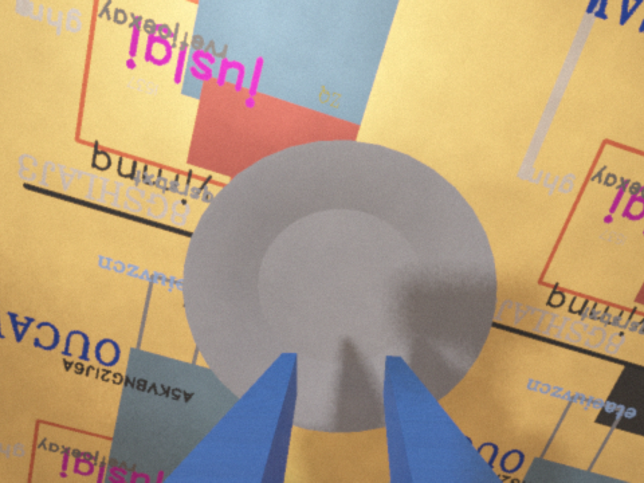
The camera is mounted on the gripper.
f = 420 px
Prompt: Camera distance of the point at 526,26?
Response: 18.7 centimeters

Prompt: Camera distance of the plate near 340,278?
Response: 22.1 centimeters

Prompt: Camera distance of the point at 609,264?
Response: 21.3 centimeters

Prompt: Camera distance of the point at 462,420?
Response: 24.4 centimeters

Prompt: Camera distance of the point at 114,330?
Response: 24.2 centimeters

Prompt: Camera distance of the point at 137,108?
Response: 20.9 centimeters

